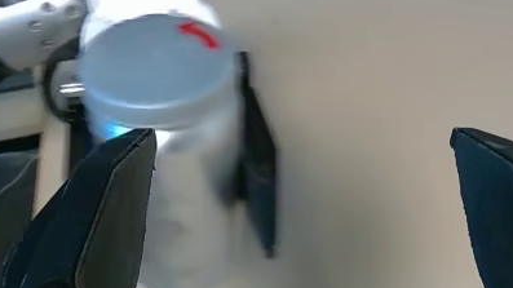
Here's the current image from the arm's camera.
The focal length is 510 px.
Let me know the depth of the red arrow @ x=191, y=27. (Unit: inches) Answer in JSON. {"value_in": 6.7}
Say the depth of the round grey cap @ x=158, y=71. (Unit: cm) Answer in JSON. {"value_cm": 15.6}
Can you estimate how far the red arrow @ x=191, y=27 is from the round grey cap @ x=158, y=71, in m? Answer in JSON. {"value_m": 0.024}
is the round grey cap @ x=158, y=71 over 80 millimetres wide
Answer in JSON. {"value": false}
